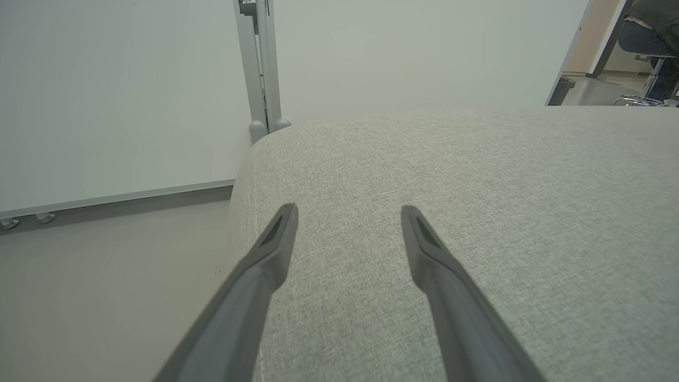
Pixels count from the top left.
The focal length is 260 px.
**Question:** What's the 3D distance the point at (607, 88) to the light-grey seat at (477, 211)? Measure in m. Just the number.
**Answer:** 3.811

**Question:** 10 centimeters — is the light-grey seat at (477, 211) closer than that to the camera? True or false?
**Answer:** False.

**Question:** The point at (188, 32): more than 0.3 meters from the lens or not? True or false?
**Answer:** True.

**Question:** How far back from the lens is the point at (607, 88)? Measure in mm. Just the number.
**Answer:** 2597

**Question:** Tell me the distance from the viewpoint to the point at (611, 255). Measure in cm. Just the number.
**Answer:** 14.7

